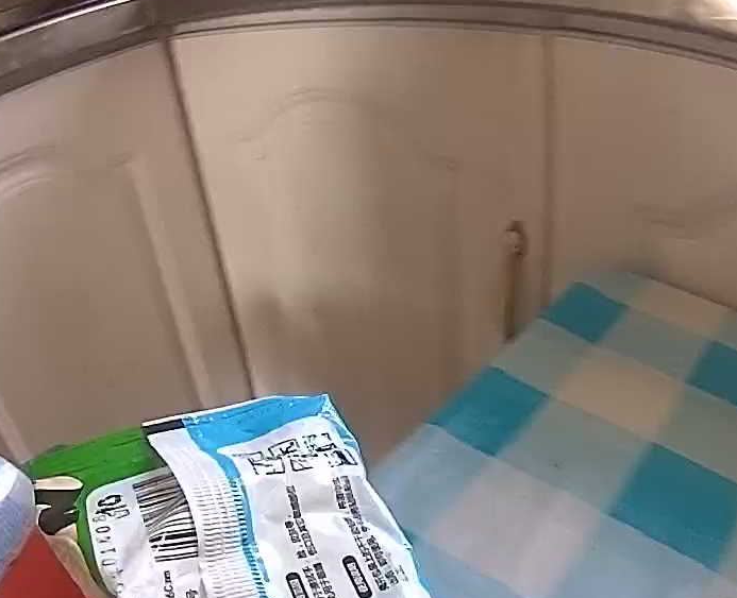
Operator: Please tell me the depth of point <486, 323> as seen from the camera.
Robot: 56.4 cm.
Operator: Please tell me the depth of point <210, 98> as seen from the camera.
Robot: 66.0 cm.
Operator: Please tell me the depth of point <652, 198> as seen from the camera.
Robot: 41.2 cm.
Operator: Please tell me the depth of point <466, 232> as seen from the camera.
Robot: 53.4 cm.
